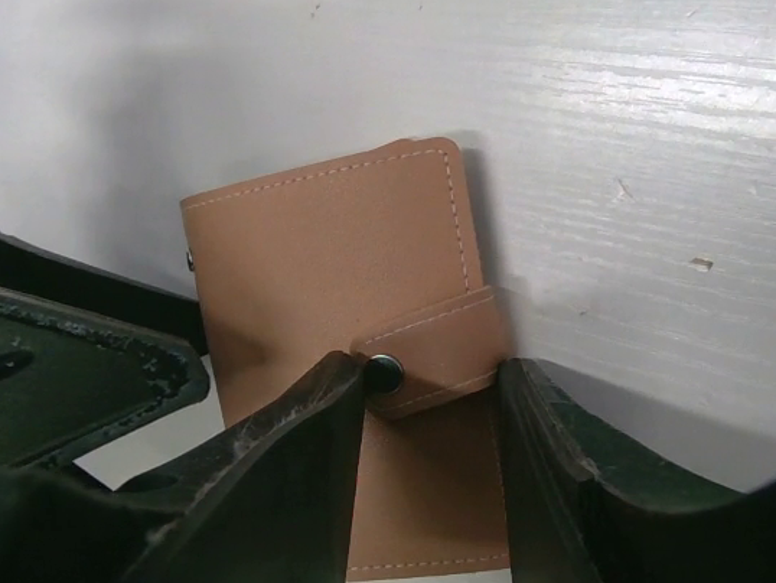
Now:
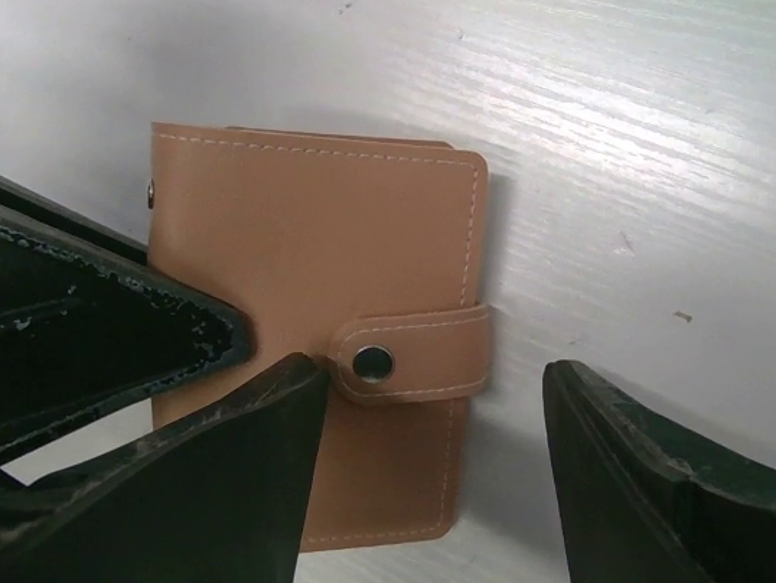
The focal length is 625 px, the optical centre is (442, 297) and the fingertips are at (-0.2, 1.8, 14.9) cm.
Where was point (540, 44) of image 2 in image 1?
out of view
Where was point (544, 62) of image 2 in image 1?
[504, 9]
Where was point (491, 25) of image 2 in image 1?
out of view
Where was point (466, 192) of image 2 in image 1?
[442, 179]
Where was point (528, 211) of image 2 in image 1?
[514, 175]
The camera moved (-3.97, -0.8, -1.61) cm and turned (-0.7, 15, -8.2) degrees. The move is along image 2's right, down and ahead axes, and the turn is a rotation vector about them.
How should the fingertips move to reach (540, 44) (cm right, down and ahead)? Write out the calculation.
Match in image 1: out of view, so can't triangulate
Depth: about 15.9 cm
Right of the camera = (x - centre x) * depth / focal length = (540 - 442) * 15.9 / 625 = 2.5 cm
Down from the camera = (y - centre y) * depth / focal length = (44 - 297) * 15.9 / 625 = -6.4 cm
From the fingertips = (right, down, depth) - fingertips = (2.5, -6.4, 15.9) - (-0.2, 1.8, 14.9) = (2.7, -8.2, 1.0) cm
Between the fingers? no
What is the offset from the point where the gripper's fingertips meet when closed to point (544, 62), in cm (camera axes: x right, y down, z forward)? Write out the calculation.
Match in image 1: (504, 9)
Lens distortion: small
With the camera's turn undone = (504, 9) rotated by (0.7, -15, 8.2) degrees = (381, 0)
Shift in x = 381 - 544 = -163 px
Pixels from centre = 381 - 442 = -61 px
Depth = (focal length * move right - pixels from centre * move ahead) / shift = (625 * (-3.97) - (-61) * (-1.61)) / (-163) = (-2481.25 - 98.21) / (-163) = -2579.46 / (-163) = 15.8 cm
Right of the camera = (x - centre x) * depth / focal length = (544 - 442) * 15.8 / 625 = 2.6 cm
Down from the camera = (y - centre y) * depth / focal length = (62 - 297) * 15.8 / 625 = -5.9 cm
From the fingertips = (right, down, depth) - fingertips = (2.6, -5.9, 15.8) - (-0.2, 1.8, 14.9) = (2.8, -7.7, 0.9) cm
Between the fingers? no
